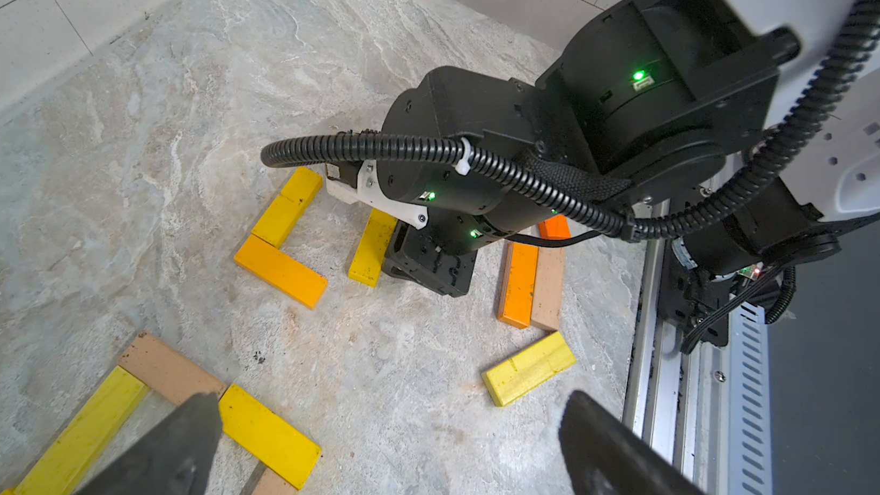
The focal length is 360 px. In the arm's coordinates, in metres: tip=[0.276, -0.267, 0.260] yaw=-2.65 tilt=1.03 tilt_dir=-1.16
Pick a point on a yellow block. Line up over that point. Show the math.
Yellow block: pixel (49, 484)
Spot straight below the gripper: (353, 427)
Error right in the picture ≈ -0.213 m
Error up in the picture ≈ -0.032 m
Picture right, in the arm's axes = (cos(yaw), sin(yaw)) = (cos(-2.65), sin(-2.65)) = (-0.882, -0.472)
Picture up, in the arm's axes = (-sin(yaw), cos(yaw)) = (0.472, -0.882)
Move = error right * picture right + error up * picture up = -0.213 * (-0.882, -0.472) + (-0.032) * (0.472, -0.882) = (0.173, 0.129) m
New position = tip + move = (0.276, -0.267) + (0.173, 0.129) = (0.449, -0.138) m
Length of the move = sqrt(0.173^2 + 0.129^2) = 0.216 m
Lined up before the move (within 0.02 m)? 0.216 >= 0.02, so no
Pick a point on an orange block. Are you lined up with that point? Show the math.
Orange block: pixel (520, 253)
Spot straight below the gripper: (353, 427)
Error right in the picture ≈ 0.173 m
Error up in the picture ≈ 0.149 m
Picture right, in the arm's axes = (cos(yaw), sin(yaw)) = (cos(-2.65), sin(-2.65)) = (-0.882, -0.472)
Picture up, in the arm's axes = (-sin(yaw), cos(yaw)) = (0.472, -0.882)
Move = error right * picture right + error up * picture up = 0.173 * (-0.882, -0.472) + 0.149 * (0.472, -0.882) = (-0.082, -0.213) m
New position = tip + move = (0.276, -0.267) + (-0.082, -0.213) = (0.194, -0.480) m
Length of the move = sqrt((-0.082)^2 + (-0.213)^2) = 0.228 m
Lined up (within 0.02 m)? 0.228 >= 0.02, so no
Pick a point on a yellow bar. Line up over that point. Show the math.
Yellow bar: pixel (535, 365)
Spot straight below the gripper: (353, 427)
Error right in the picture ≈ 0.167 m
Error up in the picture ≈ 0.045 m
Picture right, in the arm's axes = (cos(yaw), sin(yaw)) = (cos(-2.65), sin(-2.65)) = (-0.882, -0.472)
Picture up, in the arm's axes = (-sin(yaw), cos(yaw)) = (0.472, -0.882)
Move = error right * picture right + error up * picture up = 0.167 * (-0.882, -0.472) + 0.045 * (0.472, -0.882) = (-0.126, -0.119) m
New position = tip + move = (0.276, -0.267) + (-0.126, -0.119) = (0.150, -0.386) m
Length of the move = sqrt((-0.126)^2 + (-0.119)^2) = 0.173 m
Lined up before the move (within 0.02 m)? 0.173 >= 0.02, so no
